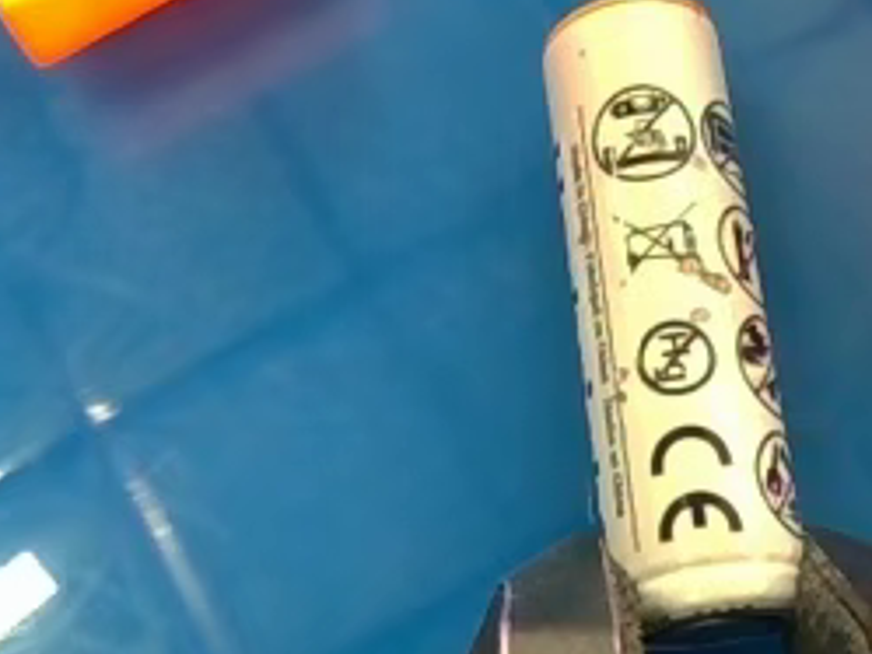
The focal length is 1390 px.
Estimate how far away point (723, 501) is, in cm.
9.5
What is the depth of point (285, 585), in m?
0.115
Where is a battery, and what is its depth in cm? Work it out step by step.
Pixel: (674, 337)
Edges: (580, 322), (760, 294)
Span in pixels = sqrt((760 - 580)^2 + (322 - 294)^2) = 182 px
True span ≈ 1.3 cm
Depth = focal length * true span / span in pixels = 1390 * 1.3 / 182 = 9.9 cm
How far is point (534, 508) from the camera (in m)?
0.115
